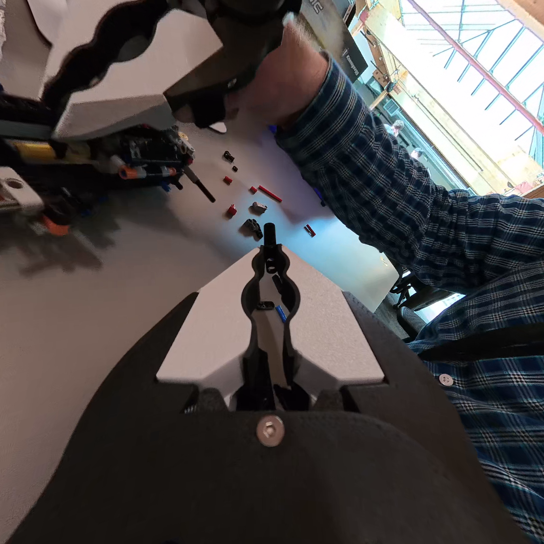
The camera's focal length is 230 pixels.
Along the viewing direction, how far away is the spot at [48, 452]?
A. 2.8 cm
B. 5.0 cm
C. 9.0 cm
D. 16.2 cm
C
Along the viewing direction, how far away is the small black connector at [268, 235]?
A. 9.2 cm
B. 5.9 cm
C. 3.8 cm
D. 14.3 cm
D
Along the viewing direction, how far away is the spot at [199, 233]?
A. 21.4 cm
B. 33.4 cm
A
